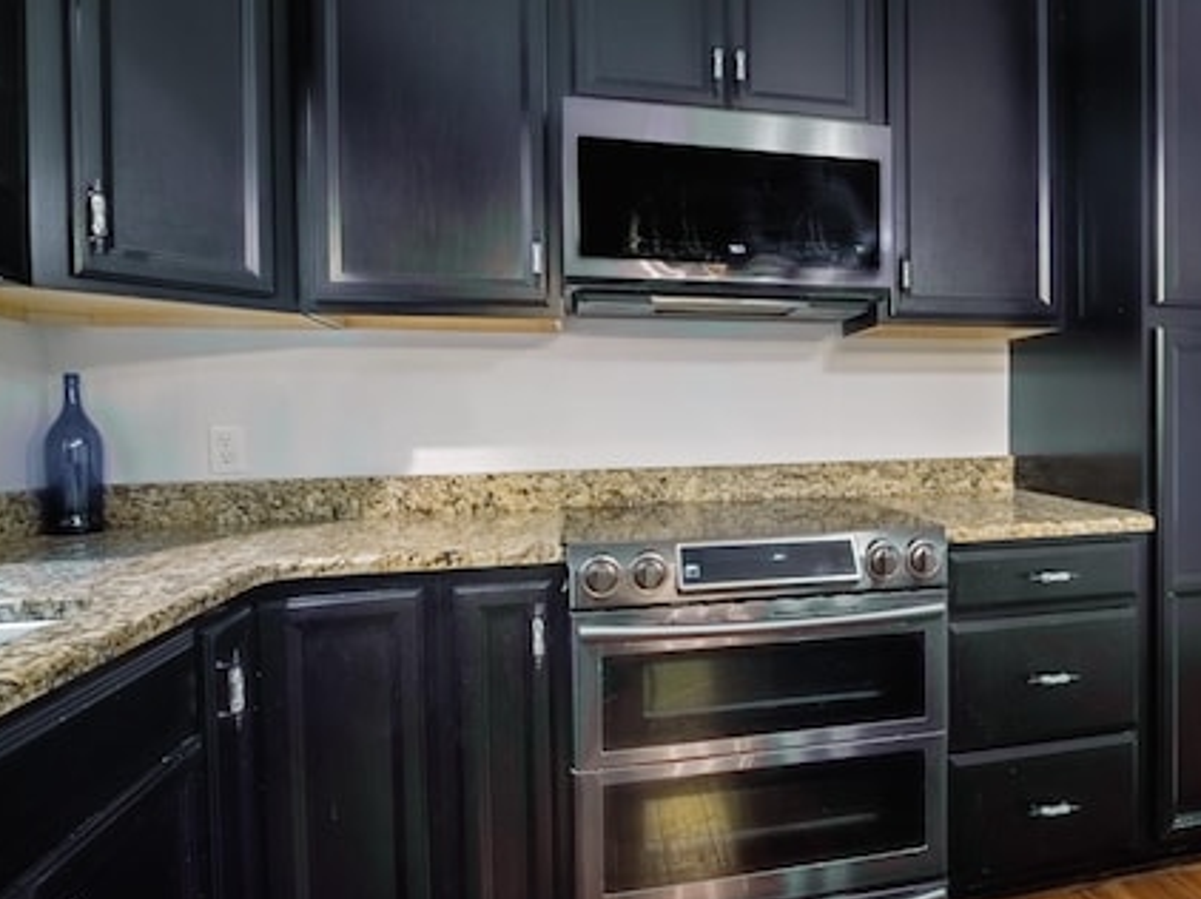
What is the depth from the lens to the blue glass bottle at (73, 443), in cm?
176.1
